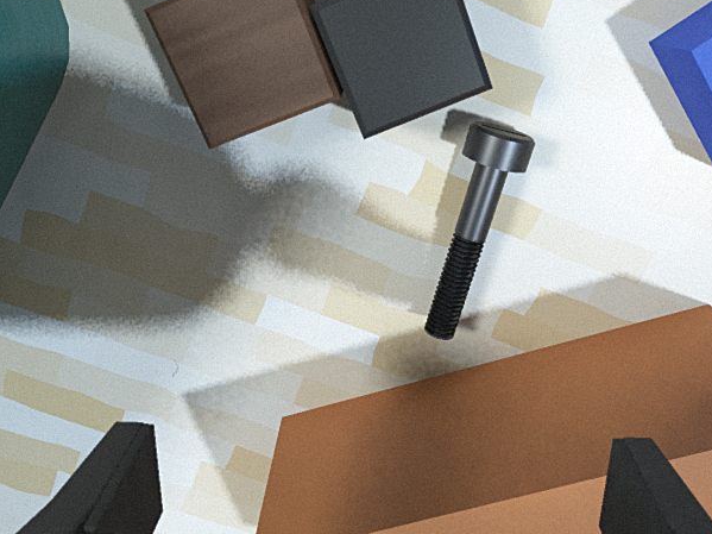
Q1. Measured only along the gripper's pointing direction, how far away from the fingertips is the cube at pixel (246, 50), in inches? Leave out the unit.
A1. 1.4

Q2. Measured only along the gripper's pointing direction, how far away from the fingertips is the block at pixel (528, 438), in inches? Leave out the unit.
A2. 1.2

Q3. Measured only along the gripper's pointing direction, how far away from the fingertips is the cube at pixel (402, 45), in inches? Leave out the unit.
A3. 1.5

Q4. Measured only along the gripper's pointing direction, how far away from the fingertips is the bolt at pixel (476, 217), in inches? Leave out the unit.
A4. 2.1

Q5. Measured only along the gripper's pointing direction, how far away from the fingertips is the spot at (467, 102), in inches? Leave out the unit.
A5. 2.6

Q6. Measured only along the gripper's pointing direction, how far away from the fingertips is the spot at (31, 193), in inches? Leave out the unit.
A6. 2.5

